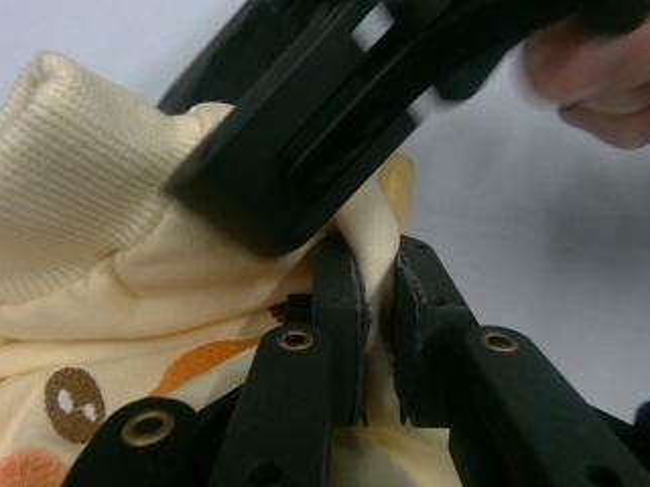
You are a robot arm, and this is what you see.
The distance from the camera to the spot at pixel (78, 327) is 99 mm.
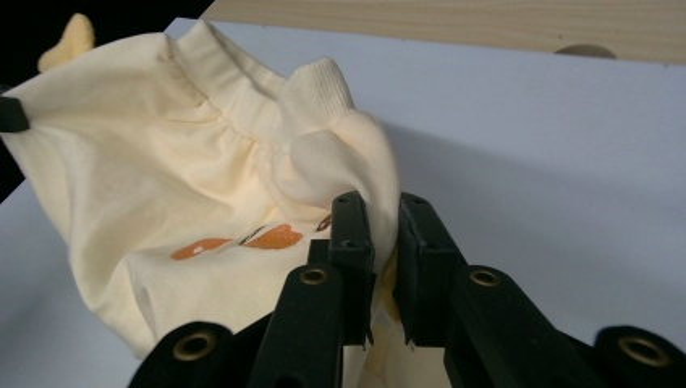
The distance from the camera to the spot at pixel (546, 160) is 231 mm.
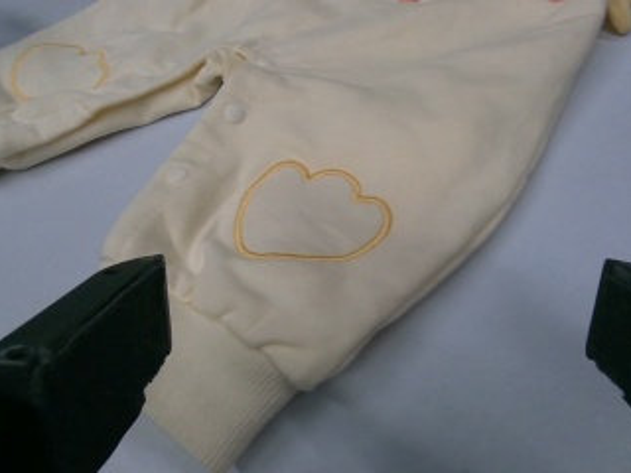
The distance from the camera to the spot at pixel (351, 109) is 192 mm.
